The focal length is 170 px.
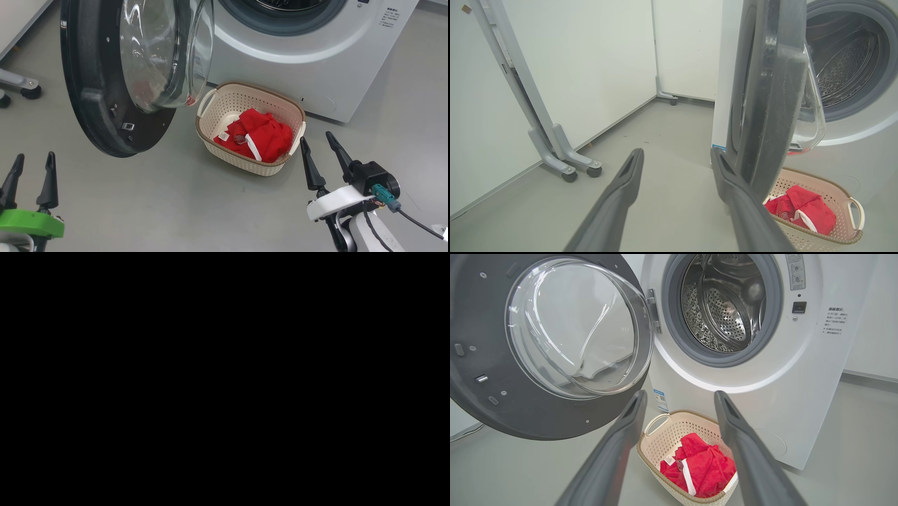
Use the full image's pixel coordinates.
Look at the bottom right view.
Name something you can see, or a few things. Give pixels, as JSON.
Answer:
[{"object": "steel drum", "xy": [726, 306]}, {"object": "washing machine", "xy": [799, 370]}, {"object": "red clothes", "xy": [700, 467]}, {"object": "cream basket", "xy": [659, 458]}]

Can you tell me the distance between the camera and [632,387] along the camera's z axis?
1.649 ft
